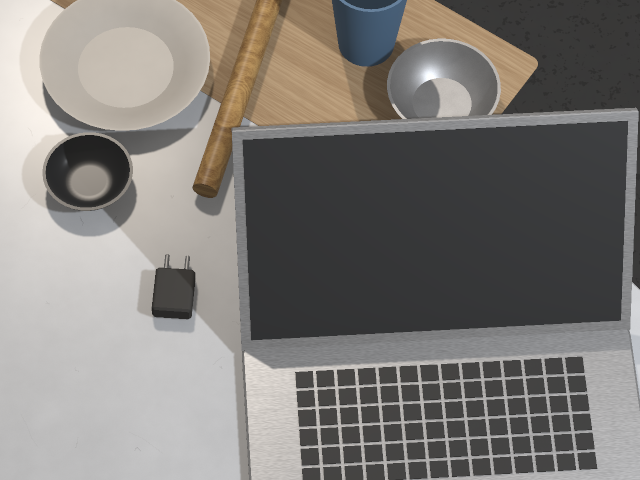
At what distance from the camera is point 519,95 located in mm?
3338

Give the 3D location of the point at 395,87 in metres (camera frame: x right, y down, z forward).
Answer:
(0.073, -0.147, 2.344)

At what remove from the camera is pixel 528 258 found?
2.195 m

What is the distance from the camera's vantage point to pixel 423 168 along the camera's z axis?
2.148 meters

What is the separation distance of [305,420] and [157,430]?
5.28 inches

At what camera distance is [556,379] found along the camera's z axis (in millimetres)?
2210

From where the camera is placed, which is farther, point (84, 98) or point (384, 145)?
point (84, 98)

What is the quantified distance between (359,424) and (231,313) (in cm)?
16.6

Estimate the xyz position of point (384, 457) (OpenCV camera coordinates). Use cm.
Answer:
(5.8, 19.4, 217.1)

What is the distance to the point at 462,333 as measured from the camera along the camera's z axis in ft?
7.306

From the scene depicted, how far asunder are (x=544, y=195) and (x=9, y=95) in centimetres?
54.6

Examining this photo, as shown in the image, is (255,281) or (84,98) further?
(84,98)

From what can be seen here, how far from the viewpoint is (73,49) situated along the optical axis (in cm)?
237.6

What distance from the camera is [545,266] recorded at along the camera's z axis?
2.200 metres

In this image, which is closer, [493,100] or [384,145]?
[384,145]

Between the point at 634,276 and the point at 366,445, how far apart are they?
3.627ft

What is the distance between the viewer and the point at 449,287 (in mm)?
2204
